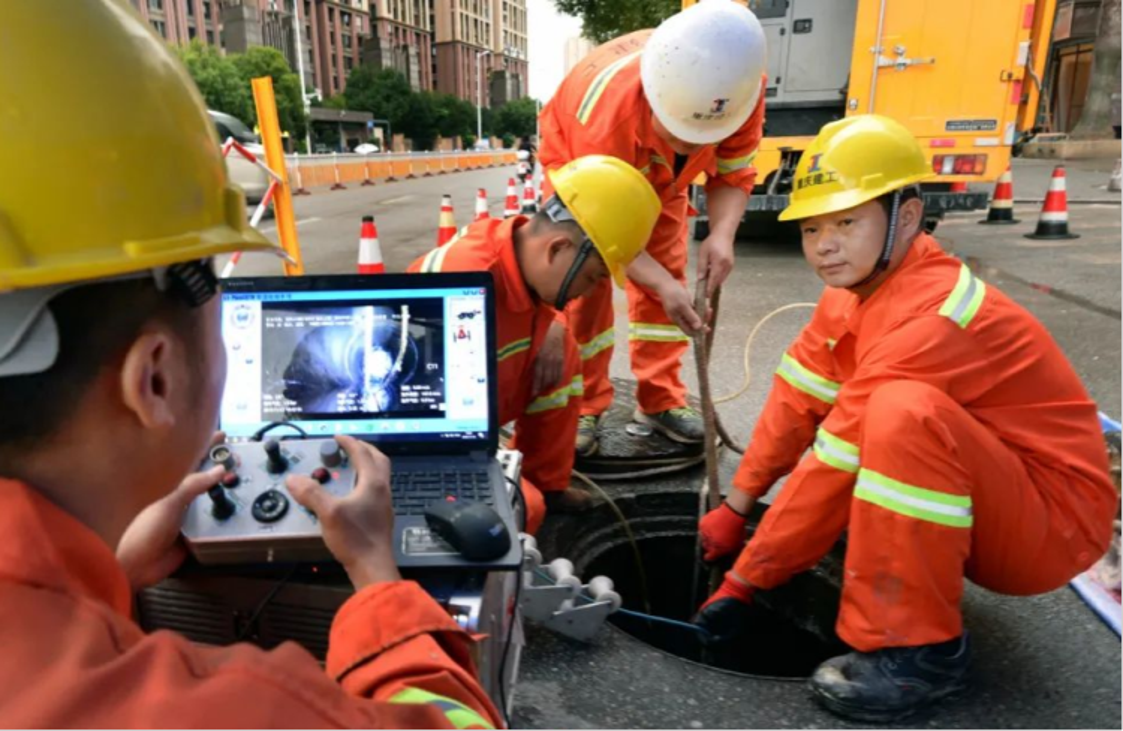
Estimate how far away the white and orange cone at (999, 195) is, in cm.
409.0
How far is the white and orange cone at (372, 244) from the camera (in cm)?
477.0
